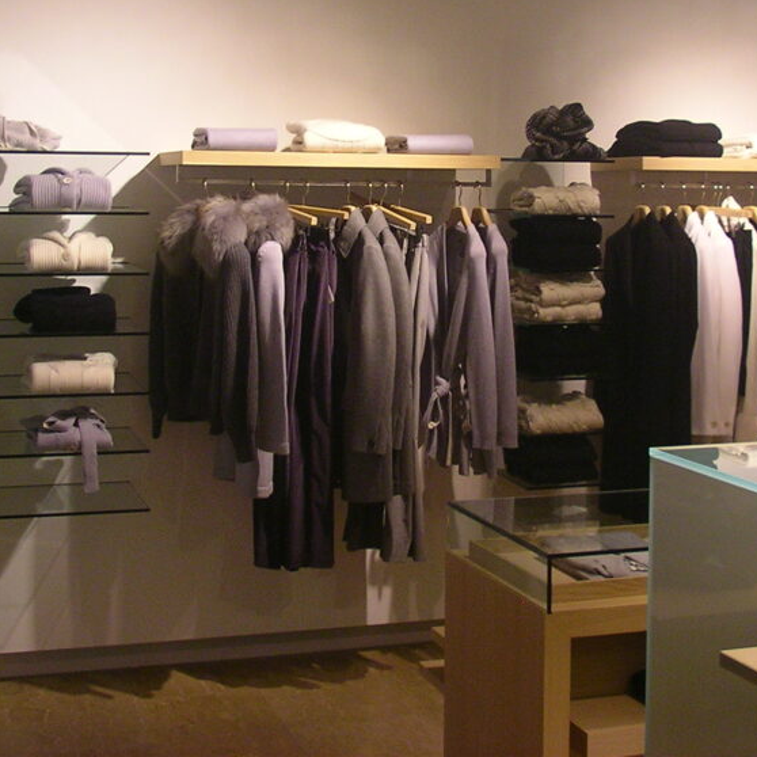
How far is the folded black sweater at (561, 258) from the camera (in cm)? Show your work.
Edge pixels: (509, 258), (600, 259)
Actual span ≈ 30.1 cm
Span in pixels = sqrt((600 - 509)^2 + (259 - 258)^2) = 91 px
Focal length ≈ 1520 px
Distance = focal length * actual span / span in pixels = 1520 * 30.1 / 91 = 502.8 cm
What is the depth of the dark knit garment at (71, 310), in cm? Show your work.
Edge pixels: (12, 310), (117, 310)
Actual span ≈ 31.5 cm
Span in pixels = 117 - 12 = 105 px
Distance = focal length * actual span / span in pixels = 1520 * 31.5 / 105 = 456.0 cm
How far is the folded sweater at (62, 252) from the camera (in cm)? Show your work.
Edge pixels: (22, 252), (113, 252)
Actual span ≈ 27.3 cm
Span in pixels = 113 - 22 = 91 px
Distance = focal length * actual span / span in pixels = 1520 * 27.3 / 91 = 456.0 cm
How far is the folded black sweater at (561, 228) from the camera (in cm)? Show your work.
Edge pixels: (509, 228), (602, 229)
Actual span ≈ 30.8 cm
Span in pixels = sqrt((602 - 509)^2 + (229 - 228)^2) = 93 px
Distance = focal length * actual span / span in pixels = 1520 * 30.8 / 93 = 503.4 cm
